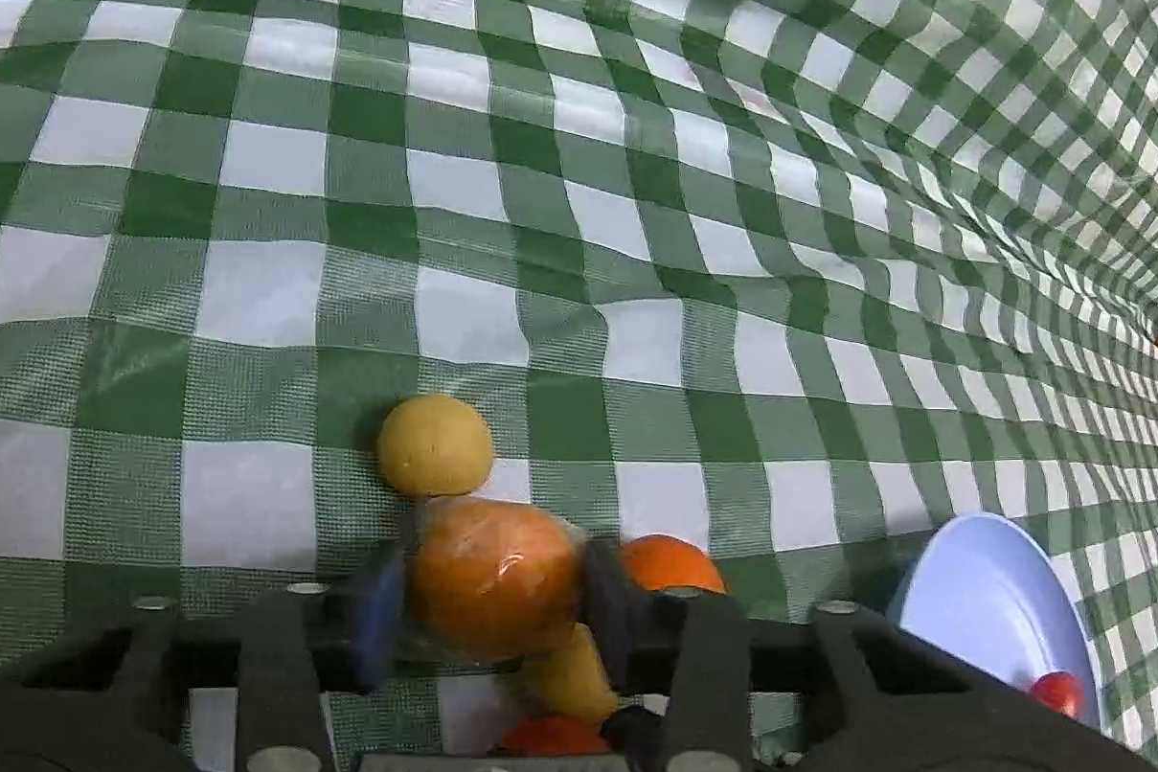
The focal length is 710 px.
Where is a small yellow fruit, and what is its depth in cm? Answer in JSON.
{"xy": [434, 441], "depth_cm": 16.6}
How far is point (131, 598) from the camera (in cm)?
13.5
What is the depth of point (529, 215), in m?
0.240
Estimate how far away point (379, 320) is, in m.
0.192
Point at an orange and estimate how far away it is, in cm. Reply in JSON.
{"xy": [493, 570], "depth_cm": 13.1}
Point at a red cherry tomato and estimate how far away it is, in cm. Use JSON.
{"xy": [1062, 683], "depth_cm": 22.1}
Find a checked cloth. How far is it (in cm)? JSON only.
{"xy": [791, 129], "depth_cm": 34.9}
